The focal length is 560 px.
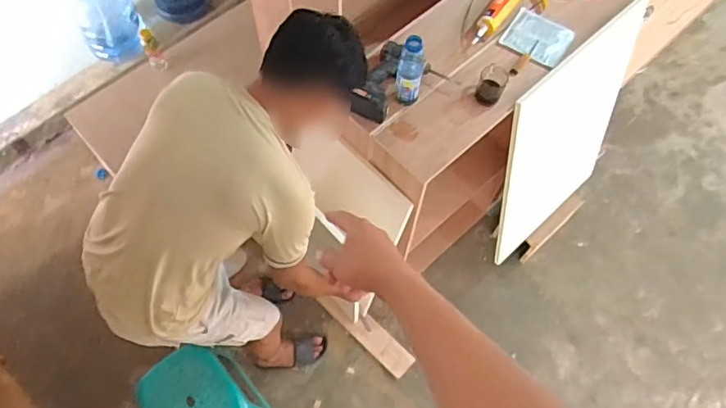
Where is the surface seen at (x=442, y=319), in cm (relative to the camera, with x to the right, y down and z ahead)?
(6.5, 9.5, 45.7)

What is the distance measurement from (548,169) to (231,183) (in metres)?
1.620

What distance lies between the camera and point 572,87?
7.067ft

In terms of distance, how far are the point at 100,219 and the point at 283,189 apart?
436 mm

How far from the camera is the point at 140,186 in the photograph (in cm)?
118.3

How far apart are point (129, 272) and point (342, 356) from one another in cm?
137.3

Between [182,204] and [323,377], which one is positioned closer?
[182,204]

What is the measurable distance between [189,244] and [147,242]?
0.090m

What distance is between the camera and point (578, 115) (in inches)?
89.05

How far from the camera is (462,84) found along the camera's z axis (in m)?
1.639

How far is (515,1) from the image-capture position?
175.4 cm

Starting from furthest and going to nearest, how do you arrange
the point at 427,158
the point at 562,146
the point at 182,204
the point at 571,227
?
the point at 571,227 → the point at 562,146 → the point at 427,158 → the point at 182,204

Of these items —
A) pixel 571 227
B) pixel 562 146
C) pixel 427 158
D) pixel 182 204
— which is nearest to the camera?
pixel 182 204

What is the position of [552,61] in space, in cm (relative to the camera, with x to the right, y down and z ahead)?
(57.8, -43.3, 169.1)

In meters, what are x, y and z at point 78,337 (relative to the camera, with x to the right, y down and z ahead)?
(-1.200, 0.565, 2.339)

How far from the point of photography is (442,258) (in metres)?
2.778

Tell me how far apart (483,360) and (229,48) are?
248.0 centimetres

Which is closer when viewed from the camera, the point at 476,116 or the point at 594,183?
the point at 476,116

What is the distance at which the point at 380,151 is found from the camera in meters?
1.559

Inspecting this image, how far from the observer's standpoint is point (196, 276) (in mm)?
1247

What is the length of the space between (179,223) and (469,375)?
0.887m

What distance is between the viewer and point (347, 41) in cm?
119.1

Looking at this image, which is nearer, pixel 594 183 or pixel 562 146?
pixel 562 146
